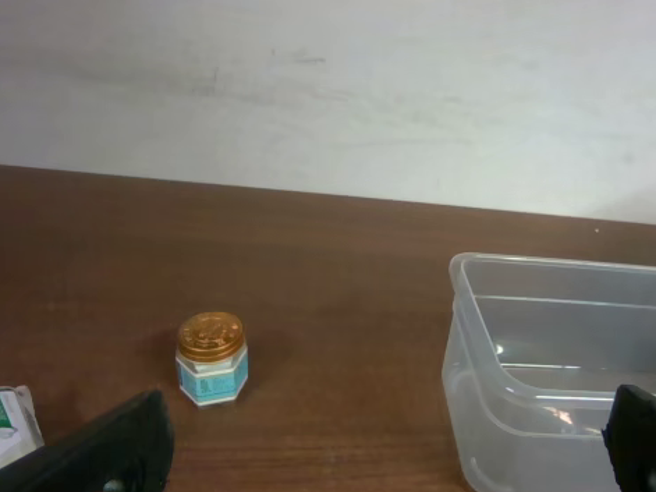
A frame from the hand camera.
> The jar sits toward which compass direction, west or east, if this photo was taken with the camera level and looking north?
west
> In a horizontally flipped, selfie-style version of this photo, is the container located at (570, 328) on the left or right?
left
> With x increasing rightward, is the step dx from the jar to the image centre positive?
yes
